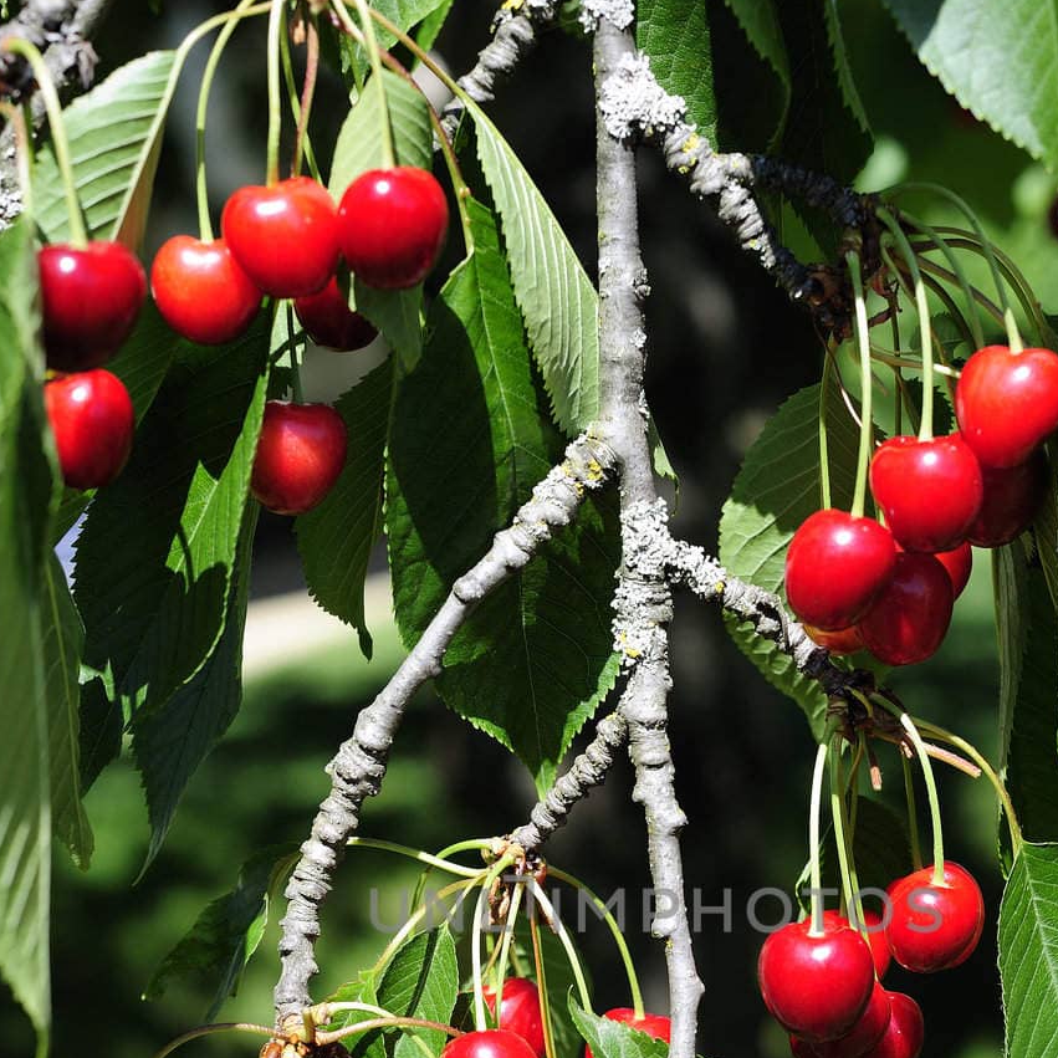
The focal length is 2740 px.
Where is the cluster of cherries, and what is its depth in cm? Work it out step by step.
Pixel: (226, 306)
Edge pixels: (47, 409), (444, 210)
Size in pixels = √((444 - 47)² + (409 - 210)²) = 444 px
True size ≈ 7.8 cm
Distance = focal length · true size / size in pixels = 2740 · 7.8 / 444 = 48.1 cm
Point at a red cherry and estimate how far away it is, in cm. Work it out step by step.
Pixel: (1011, 402)
Edge pixels: (977, 459), (1044, 347)
Size in pixels = √((1044 - 977)² + (459 - 347)²) = 131 px
True size ≈ 2.4 cm
Distance = focal length · true size / size in pixels = 2740 · 2.4 / 131 = 50.2 cm
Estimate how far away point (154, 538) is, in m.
0.523
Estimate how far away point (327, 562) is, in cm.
59.2
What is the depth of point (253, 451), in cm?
50.7
